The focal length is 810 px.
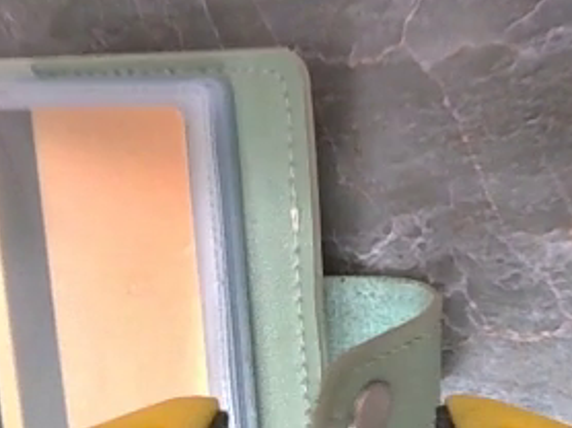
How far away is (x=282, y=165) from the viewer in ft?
0.48

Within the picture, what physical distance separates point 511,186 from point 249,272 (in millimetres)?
50

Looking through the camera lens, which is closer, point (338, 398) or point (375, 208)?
point (338, 398)

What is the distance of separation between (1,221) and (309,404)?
71 mm

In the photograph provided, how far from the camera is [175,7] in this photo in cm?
14.9

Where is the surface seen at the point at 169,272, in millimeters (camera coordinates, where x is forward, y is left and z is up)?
(152, 21, -11)

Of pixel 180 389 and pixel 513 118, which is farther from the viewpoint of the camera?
pixel 180 389

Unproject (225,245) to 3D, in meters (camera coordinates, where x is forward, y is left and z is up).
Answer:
(0.147, 0.011, -0.006)

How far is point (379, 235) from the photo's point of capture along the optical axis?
0.476ft

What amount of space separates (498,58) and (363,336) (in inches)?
2.20

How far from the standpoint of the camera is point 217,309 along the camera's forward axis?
0.15 m

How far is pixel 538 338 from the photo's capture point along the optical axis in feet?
0.46

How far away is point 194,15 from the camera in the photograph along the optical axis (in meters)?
0.15

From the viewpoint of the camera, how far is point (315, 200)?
145 mm

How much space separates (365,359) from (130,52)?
7.6cm

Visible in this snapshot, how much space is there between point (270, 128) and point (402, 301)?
0.128 ft

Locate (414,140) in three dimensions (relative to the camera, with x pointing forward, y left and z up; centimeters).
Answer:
(13.8, -2.2, 1.3)

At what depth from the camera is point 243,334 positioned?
0.500ft

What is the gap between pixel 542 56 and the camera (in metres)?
0.13

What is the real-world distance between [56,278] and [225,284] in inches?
1.44
